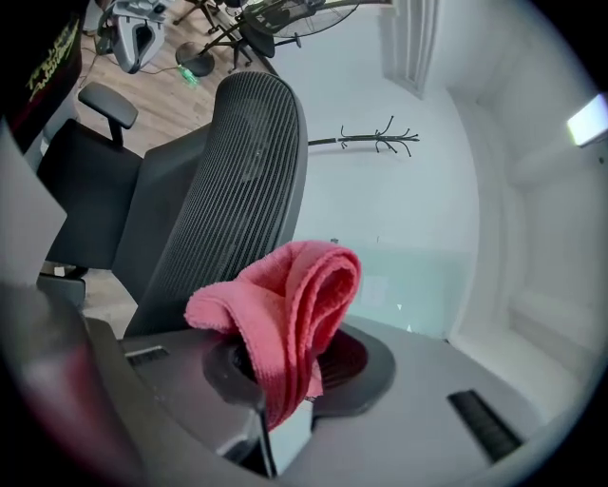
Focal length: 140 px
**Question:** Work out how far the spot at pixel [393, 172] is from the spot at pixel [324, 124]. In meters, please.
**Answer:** roughly 1.034 m

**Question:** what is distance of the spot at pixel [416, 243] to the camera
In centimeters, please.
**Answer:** 111.9 cm.

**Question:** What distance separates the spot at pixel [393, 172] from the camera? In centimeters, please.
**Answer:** 120.9 cm from the camera.

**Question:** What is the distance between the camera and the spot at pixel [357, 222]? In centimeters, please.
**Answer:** Around 134.2 cm.

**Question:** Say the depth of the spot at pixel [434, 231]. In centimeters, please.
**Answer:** 105.5 cm.

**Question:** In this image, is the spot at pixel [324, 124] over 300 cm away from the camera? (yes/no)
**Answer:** No.

